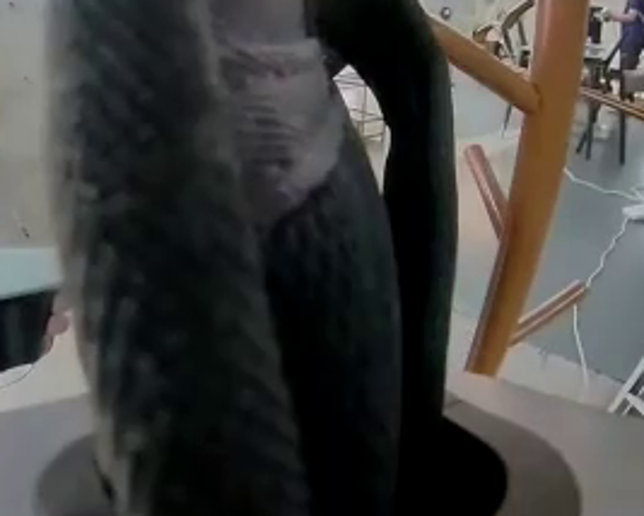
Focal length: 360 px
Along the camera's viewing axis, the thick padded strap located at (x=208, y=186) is 5.0cm out.
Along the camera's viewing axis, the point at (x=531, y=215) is 22.9cm out.
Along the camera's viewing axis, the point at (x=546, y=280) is 132.7cm out.
